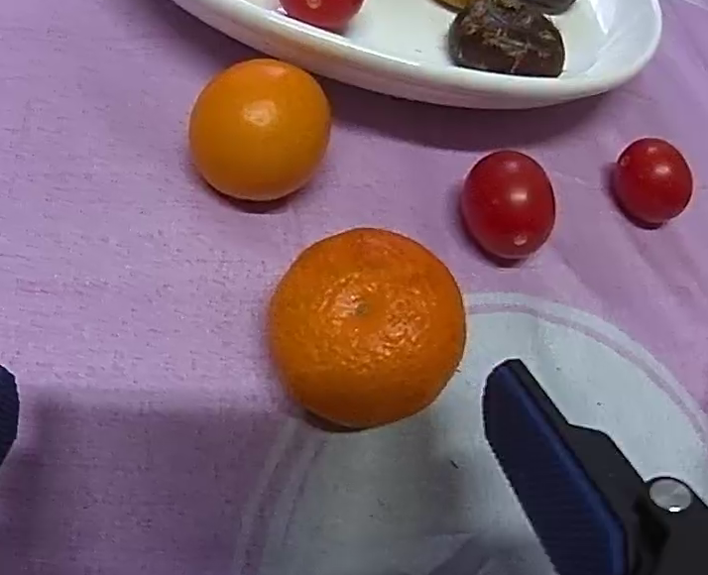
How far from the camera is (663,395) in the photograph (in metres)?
0.173

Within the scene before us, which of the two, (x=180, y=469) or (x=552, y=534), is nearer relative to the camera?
(x=552, y=534)

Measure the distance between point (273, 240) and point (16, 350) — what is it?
73 millimetres

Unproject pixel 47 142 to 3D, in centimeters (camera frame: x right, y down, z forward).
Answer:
(-8.9, -4.1, 15.7)

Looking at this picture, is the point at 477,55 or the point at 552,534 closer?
the point at 552,534

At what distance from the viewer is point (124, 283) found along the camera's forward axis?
0.478 ft

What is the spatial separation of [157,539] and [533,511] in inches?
3.06

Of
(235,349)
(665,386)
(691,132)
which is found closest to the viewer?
(235,349)

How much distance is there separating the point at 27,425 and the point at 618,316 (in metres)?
0.170

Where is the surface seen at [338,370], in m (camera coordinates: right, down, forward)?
(-0.003, 0.017, 0.125)

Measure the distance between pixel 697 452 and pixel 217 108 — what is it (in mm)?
176

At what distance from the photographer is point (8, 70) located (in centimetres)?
16.5

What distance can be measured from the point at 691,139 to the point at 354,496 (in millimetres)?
217

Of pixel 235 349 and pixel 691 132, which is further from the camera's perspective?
pixel 691 132

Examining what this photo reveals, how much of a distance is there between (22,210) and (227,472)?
8.8cm

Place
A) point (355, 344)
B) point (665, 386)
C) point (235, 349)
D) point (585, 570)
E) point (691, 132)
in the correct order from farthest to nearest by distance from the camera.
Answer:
point (691, 132), point (665, 386), point (235, 349), point (355, 344), point (585, 570)

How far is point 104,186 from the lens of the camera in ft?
0.512

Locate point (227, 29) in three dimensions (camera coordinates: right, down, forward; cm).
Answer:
(-3.6, -7.6, 16.6)

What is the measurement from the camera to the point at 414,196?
0.183m

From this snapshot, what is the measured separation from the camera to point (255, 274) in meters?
0.157

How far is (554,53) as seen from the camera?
19.4cm

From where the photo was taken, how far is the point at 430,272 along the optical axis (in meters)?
0.134

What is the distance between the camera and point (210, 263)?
15.5 cm
